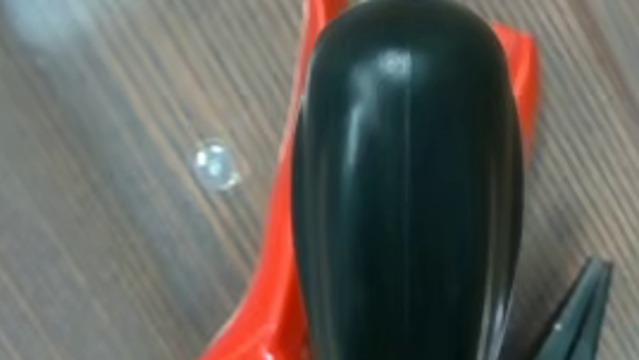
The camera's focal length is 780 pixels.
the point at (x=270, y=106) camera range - 0.159 m
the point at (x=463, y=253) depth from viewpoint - 0.073 m
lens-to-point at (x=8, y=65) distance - 0.167 m
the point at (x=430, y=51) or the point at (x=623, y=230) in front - the point at (x=430, y=51)
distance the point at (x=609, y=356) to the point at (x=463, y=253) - 0.102 m
